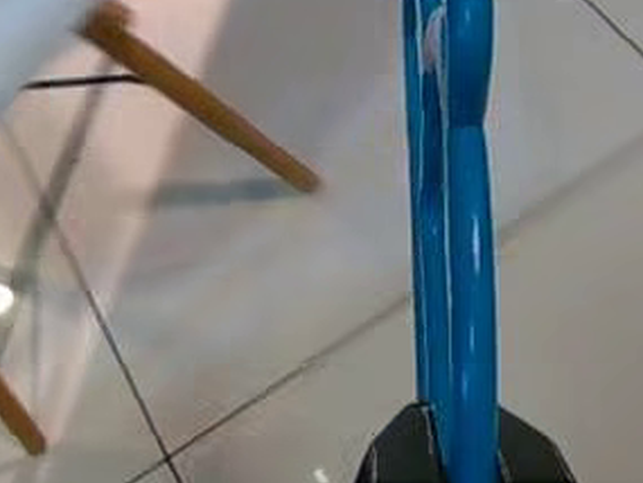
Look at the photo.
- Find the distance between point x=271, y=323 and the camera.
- 906mm
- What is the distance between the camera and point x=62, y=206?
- 1050mm
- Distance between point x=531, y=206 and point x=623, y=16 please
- 239mm
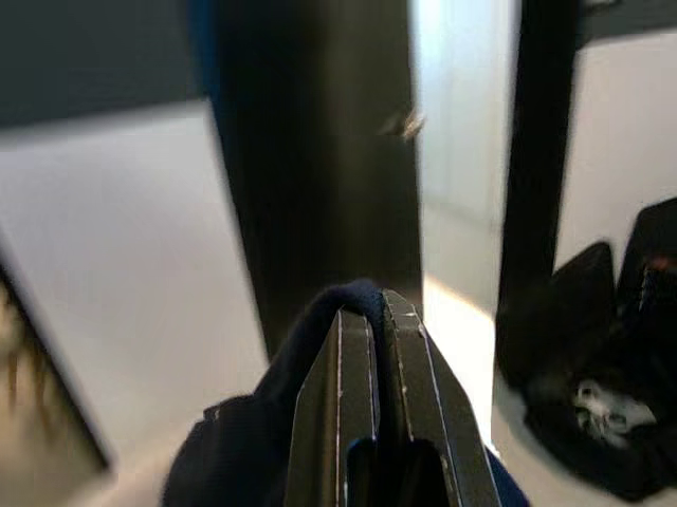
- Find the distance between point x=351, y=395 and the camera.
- 71mm
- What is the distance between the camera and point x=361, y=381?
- 74mm
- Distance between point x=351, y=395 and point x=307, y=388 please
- 9mm
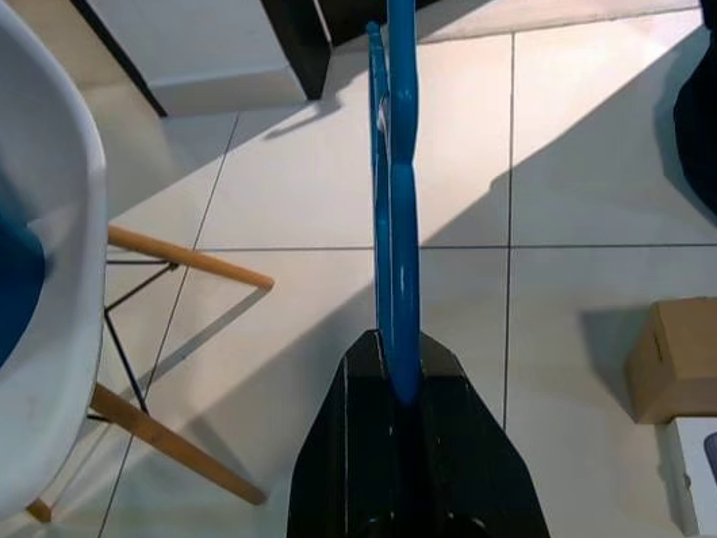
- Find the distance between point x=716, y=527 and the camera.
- 556mm
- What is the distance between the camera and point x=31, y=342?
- 492mm
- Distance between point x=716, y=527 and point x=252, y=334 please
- 671mm
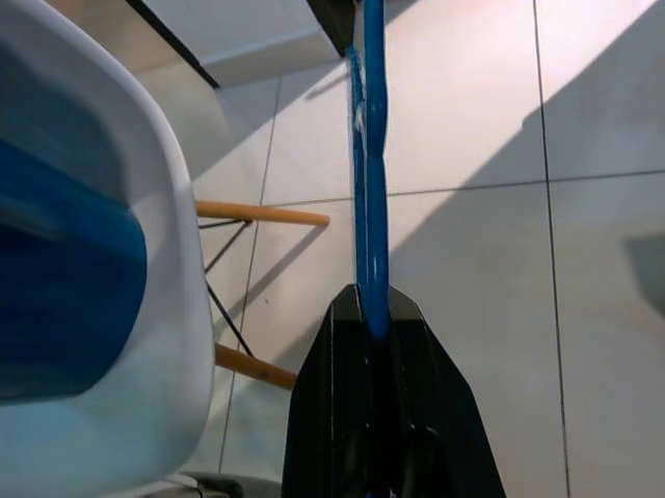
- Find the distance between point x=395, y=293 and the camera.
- 90mm
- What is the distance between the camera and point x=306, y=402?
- 71mm
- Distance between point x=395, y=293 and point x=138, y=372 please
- 407mm
